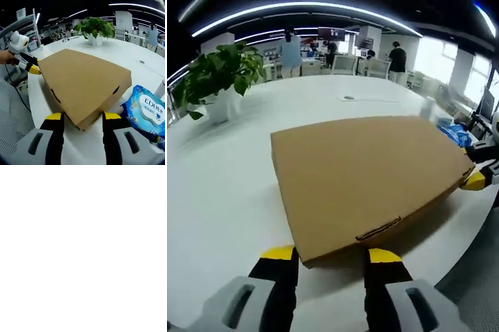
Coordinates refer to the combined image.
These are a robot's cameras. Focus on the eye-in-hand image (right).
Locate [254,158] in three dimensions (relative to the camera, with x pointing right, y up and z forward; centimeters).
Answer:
(-16.3, 1.8, 27.2)

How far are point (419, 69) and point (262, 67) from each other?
5.11m

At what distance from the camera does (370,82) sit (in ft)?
2.77

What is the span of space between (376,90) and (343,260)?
2.603 ft

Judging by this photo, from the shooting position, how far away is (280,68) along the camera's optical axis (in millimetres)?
2191

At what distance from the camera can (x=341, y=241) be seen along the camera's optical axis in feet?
0.28

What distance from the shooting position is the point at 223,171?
0.24 meters

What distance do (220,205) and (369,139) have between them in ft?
0.84

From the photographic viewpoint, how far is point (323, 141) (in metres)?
0.15

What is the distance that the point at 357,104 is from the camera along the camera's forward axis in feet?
1.62

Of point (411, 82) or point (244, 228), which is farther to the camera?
point (411, 82)

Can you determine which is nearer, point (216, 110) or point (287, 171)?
point (287, 171)

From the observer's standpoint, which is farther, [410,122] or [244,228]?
[410,122]

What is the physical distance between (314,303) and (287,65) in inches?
115.16

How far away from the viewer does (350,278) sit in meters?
0.14

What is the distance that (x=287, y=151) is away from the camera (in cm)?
14.3

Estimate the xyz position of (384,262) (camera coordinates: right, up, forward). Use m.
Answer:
(0.033, -0.061, 0.074)
